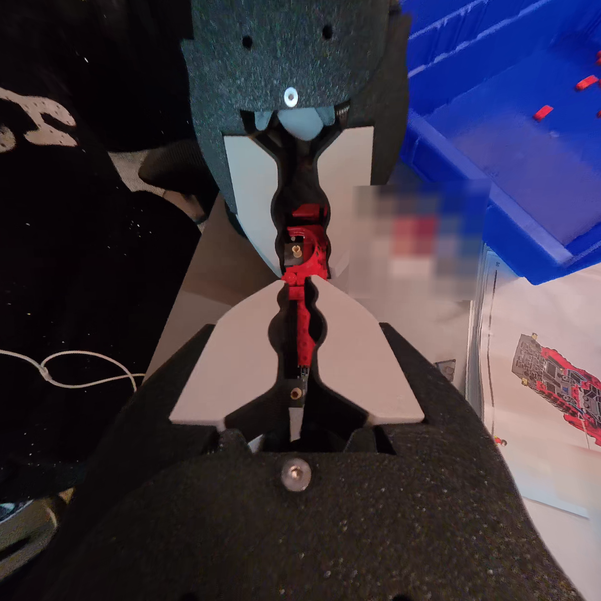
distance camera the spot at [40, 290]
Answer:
7.4 in.
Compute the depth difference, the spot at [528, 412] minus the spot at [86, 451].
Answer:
-2.4 in.
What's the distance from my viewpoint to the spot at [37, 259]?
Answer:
7.3 in.
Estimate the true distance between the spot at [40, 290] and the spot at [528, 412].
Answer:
14.1 in.
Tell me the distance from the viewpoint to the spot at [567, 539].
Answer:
6.4 in.
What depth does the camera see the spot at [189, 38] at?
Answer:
7.5 in.
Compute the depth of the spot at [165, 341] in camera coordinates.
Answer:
8.6 in.
